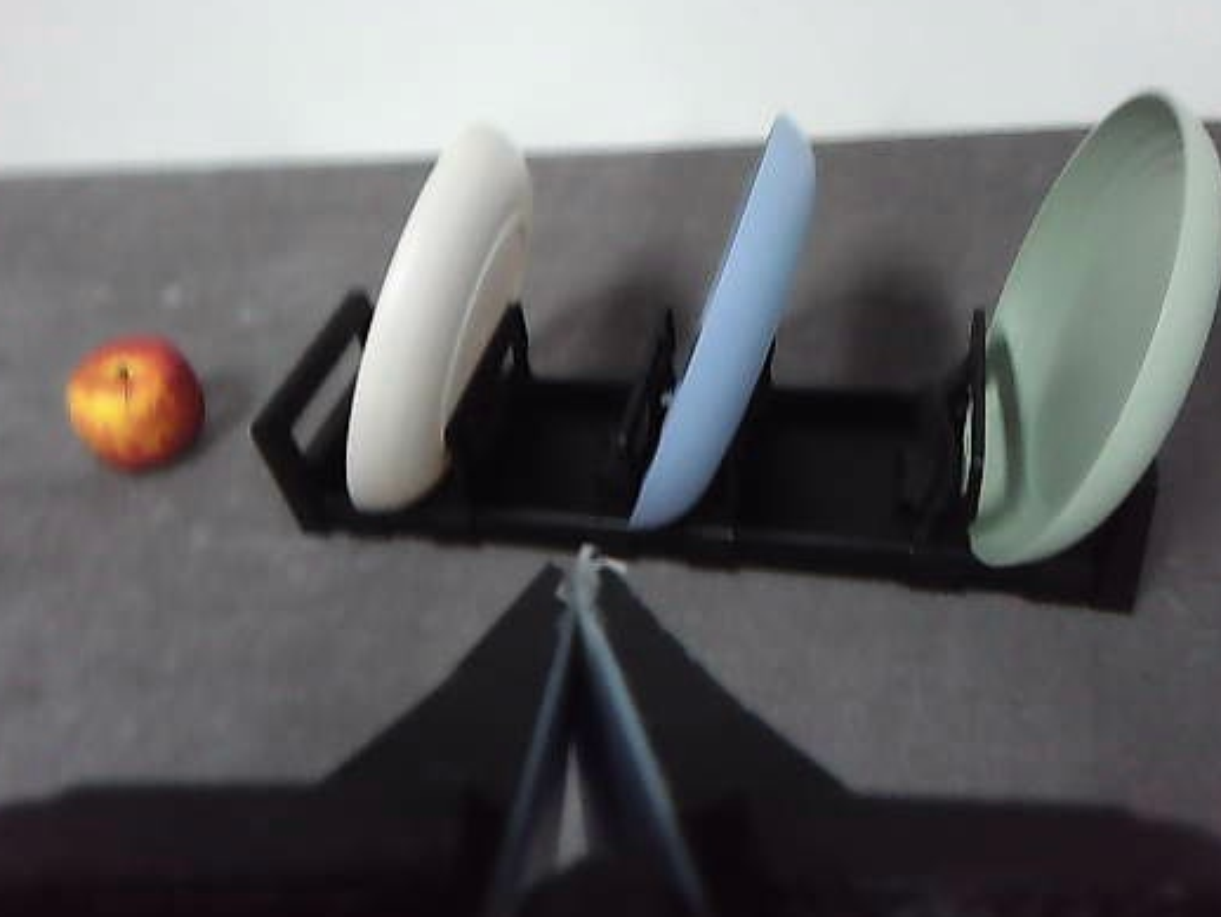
[request] In the real world, how long is the blue plate at pixel <750, 288> (cm)? Just the number.
[reply] 17
